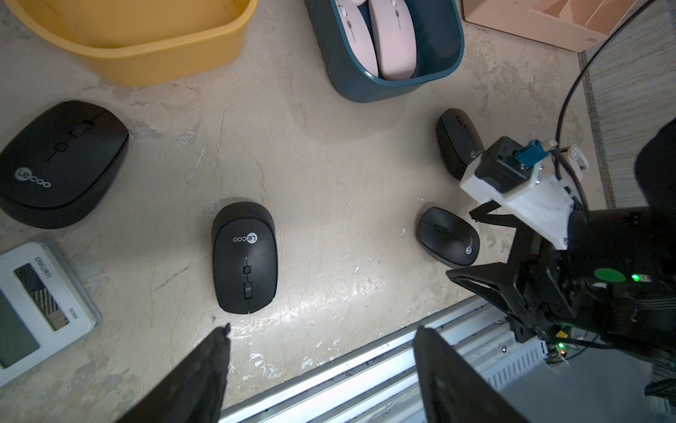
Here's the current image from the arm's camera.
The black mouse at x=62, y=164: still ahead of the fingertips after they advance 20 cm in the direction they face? no
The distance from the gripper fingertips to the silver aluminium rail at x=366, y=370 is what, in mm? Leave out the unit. 224
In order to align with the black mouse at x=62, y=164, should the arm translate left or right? left
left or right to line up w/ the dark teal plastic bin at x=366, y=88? right
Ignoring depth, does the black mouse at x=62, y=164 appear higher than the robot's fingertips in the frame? yes
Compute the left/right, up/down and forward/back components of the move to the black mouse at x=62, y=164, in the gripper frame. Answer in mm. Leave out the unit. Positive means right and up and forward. [-198, 34, 107]
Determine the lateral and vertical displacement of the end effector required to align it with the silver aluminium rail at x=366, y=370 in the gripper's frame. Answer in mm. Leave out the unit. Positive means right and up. [44, -195]
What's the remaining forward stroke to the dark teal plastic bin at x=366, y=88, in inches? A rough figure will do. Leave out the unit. 8
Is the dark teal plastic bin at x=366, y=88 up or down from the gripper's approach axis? up
